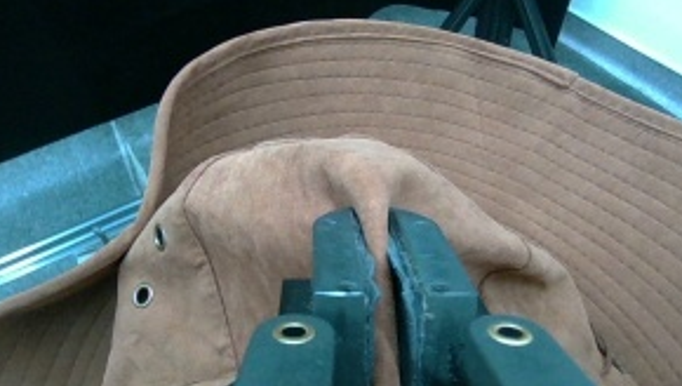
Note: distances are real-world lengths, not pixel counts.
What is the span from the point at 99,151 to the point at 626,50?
61.10 inches

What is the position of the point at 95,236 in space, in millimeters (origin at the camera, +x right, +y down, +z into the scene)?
(-600, 106, 1220)

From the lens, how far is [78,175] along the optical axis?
1.359 m

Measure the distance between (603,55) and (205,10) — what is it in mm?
1191

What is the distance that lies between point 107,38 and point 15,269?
58.5cm

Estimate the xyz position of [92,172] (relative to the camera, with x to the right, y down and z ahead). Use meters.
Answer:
(-0.671, -0.054, 1.360)

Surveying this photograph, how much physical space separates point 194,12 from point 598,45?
1202 mm

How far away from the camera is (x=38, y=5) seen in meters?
1.061

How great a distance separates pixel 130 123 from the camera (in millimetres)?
1468

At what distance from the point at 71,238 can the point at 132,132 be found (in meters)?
0.364

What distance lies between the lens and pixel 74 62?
1.182 meters

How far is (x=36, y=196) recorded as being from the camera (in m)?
1.321

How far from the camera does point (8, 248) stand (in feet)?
4.011

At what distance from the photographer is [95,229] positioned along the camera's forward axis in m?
1.236

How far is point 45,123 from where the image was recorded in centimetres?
124.3

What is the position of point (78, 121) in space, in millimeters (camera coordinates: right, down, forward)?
(-671, -183, 1292)

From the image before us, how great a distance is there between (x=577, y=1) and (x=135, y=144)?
54.01 inches

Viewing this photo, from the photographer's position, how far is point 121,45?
1216mm
